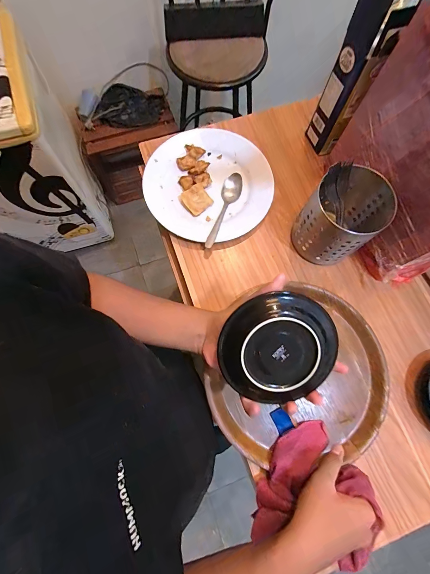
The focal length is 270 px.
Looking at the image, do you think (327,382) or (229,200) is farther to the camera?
(229,200)

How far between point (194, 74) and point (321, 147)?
0.705m

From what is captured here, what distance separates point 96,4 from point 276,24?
0.876 metres

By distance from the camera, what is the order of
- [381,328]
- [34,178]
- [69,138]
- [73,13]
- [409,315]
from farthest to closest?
[69,138]
[34,178]
[73,13]
[409,315]
[381,328]

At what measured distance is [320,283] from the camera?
0.499 m

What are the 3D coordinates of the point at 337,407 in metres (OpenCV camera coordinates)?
(0.201, 0.197, 0.436)

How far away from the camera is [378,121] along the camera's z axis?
0.406 meters

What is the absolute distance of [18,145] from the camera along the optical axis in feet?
2.809

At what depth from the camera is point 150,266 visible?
153.2cm

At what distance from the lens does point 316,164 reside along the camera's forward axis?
1.862ft

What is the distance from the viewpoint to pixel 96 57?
3.445 feet

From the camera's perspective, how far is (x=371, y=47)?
0.377 meters

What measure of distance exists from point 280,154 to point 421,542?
1.985 metres

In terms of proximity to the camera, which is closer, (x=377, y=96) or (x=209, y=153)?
(x=377, y=96)

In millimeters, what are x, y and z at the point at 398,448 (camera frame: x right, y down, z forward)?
(291, 257, 423)

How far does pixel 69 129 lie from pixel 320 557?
1794 millimetres

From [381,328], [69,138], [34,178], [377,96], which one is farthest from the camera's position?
[69,138]

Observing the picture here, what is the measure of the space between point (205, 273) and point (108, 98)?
1.224m

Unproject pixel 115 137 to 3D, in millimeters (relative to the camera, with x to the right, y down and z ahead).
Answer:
(-489, -731, 1306)

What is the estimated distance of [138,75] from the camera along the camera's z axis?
1281 mm

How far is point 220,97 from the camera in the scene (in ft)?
4.218

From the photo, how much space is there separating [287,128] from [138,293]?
0.472 meters
